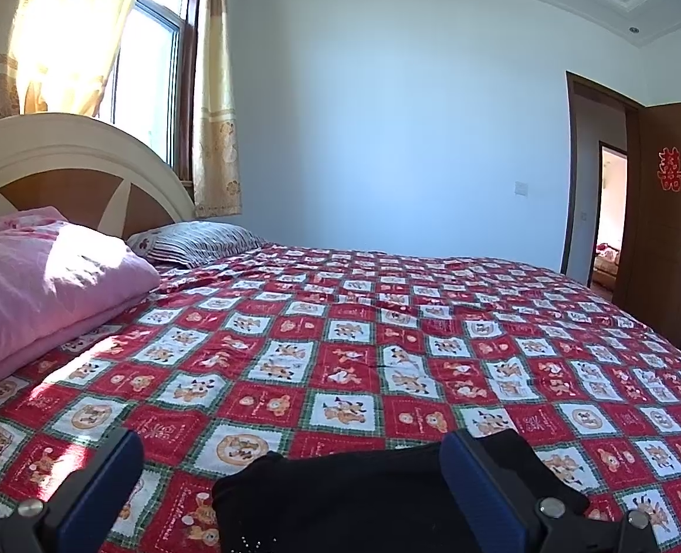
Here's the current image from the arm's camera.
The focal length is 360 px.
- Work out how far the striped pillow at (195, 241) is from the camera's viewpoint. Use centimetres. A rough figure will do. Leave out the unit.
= 120
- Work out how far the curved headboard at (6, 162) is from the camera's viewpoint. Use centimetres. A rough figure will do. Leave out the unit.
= 60
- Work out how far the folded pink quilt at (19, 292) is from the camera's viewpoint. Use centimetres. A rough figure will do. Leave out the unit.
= 38
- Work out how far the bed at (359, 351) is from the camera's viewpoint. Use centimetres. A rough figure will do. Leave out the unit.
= 58
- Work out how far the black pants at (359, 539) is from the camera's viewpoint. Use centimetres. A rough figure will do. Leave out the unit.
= 21
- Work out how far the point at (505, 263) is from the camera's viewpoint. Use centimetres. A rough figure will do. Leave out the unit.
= 159
